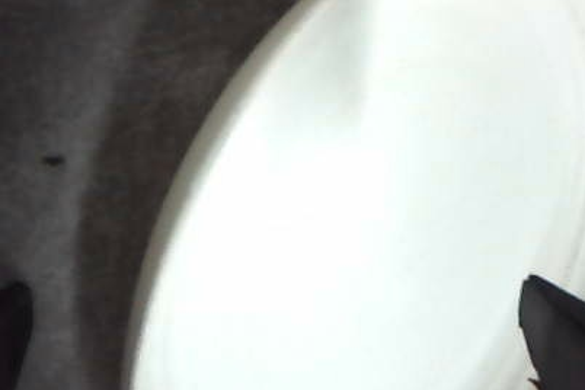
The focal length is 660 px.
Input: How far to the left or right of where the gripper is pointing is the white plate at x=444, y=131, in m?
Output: Right: 0.047 m
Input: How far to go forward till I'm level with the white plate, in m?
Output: Roughly 0.073 m
